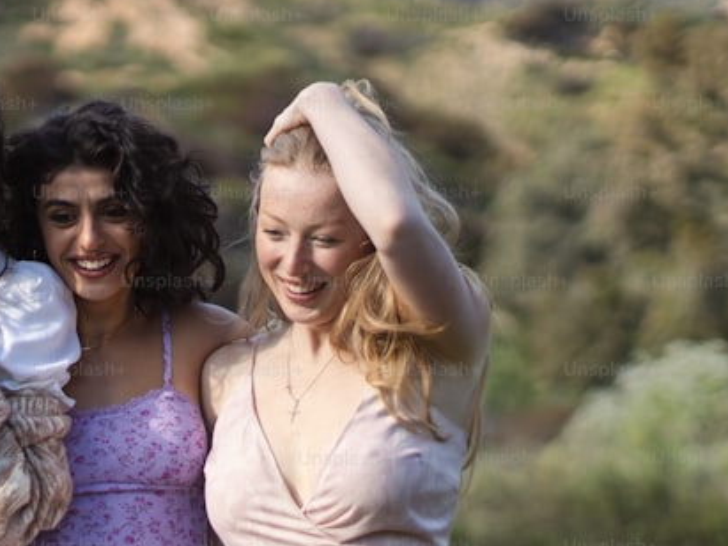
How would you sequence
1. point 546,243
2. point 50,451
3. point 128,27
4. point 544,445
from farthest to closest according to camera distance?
point 128,27, point 546,243, point 544,445, point 50,451

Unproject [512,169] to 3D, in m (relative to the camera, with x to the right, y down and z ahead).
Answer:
(1.29, -0.90, 15.74)

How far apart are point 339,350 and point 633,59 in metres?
13.9

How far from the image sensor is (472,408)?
3218 millimetres

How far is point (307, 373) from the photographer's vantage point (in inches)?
126

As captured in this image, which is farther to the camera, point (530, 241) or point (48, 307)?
point (530, 241)

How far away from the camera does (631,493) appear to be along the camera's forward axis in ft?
34.2

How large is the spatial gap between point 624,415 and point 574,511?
1.26m

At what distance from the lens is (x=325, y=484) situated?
119 inches

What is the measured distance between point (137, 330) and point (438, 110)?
14.1 meters

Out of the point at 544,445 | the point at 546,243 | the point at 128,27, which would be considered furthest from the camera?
the point at 128,27

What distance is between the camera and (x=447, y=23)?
20.4m

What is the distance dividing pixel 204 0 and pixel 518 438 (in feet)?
32.1

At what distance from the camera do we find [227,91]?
16.6 metres

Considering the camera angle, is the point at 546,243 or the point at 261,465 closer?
the point at 261,465

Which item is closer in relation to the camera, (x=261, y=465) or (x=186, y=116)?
(x=261, y=465)

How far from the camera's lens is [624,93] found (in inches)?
621

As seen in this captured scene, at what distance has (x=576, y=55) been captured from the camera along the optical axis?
59.4 feet

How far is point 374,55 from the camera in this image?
19556mm

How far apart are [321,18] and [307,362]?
18088 mm

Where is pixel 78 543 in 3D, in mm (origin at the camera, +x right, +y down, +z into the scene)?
(-528, 501, 3207)

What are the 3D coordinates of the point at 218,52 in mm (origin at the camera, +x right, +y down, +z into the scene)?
(-1488, -2251, 18061)

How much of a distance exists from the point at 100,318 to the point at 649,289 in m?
10.1
